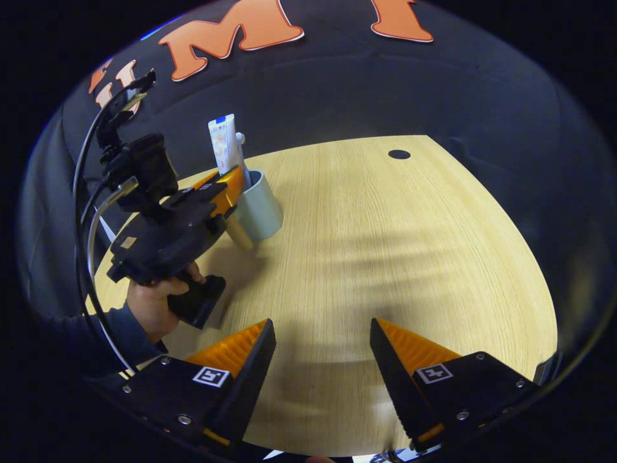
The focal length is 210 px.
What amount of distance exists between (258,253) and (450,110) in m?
0.593

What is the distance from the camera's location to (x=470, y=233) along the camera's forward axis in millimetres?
230

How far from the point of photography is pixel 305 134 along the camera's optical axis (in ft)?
1.625

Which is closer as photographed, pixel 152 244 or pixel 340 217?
pixel 152 244

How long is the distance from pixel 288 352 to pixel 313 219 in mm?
221

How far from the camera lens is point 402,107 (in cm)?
38.5

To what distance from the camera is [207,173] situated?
58.8 centimetres

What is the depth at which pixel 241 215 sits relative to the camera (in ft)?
0.909

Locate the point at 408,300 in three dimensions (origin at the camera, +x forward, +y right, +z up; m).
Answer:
(0.196, 0.109, -0.086)

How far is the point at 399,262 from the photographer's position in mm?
234

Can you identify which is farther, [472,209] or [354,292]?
[472,209]

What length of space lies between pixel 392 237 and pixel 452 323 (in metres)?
0.150

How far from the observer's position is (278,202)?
0.383 metres

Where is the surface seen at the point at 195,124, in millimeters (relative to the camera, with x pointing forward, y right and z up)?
(445, -323, 345)

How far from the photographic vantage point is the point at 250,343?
0.361ft

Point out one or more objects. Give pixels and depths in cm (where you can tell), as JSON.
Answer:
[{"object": "desktop", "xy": [393, 256], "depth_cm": 24.2}, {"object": "cup", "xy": [258, 208], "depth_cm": 28.2}, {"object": "toothpaste tube", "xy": [225, 143]}]

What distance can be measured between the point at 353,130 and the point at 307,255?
0.412 meters

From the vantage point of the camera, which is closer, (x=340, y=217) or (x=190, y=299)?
(x=190, y=299)
